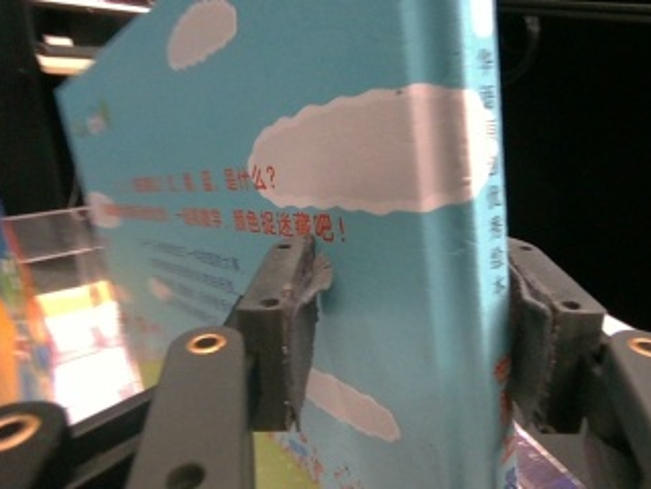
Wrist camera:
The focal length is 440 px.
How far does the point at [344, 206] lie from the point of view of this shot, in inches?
Close to 3.6 in.
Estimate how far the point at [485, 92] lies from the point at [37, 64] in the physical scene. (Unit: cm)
Around 162.1 cm, point to point.
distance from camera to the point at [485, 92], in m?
0.072 m or so.
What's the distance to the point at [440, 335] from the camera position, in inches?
Roughly 3.2 in.
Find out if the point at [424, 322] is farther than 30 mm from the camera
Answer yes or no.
yes
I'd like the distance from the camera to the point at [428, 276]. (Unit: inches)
Approximately 3.1 in.
